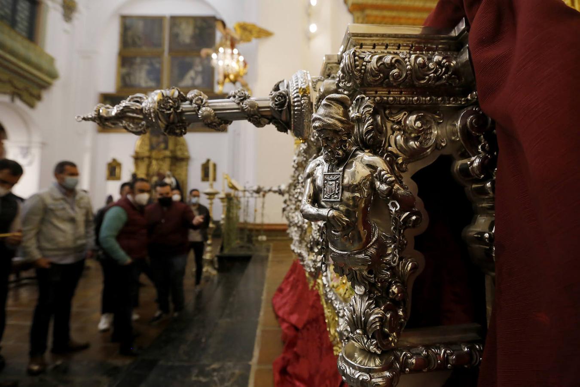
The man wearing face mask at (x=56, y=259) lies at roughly 2.78 m from the camera.
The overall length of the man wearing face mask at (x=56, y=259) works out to 1.66 m.
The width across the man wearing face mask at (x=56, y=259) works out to 0.51 m.
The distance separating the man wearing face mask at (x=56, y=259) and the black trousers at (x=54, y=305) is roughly 0.39 m.
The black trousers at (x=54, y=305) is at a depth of 2.84 m.
